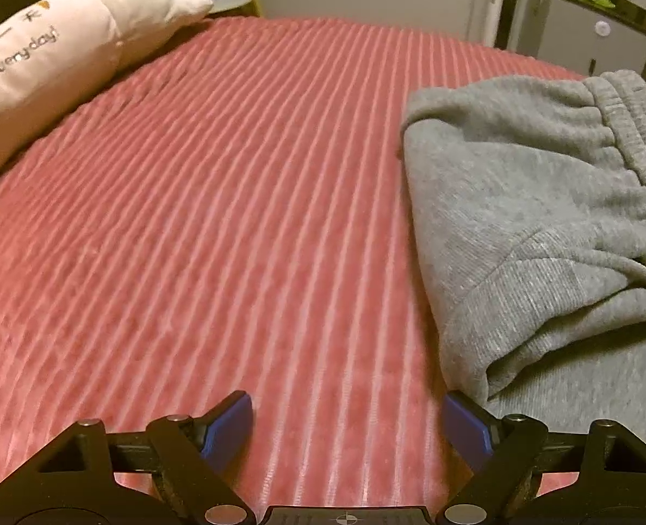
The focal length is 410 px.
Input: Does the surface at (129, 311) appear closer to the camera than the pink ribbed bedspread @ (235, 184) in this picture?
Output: yes
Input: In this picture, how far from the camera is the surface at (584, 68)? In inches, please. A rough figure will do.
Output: 44 in
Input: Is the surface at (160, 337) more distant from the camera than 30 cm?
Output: no
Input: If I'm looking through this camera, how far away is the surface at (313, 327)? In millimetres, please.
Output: 179 mm
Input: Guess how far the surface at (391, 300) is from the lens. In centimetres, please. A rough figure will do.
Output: 19 cm
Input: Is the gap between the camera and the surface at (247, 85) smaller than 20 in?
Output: yes
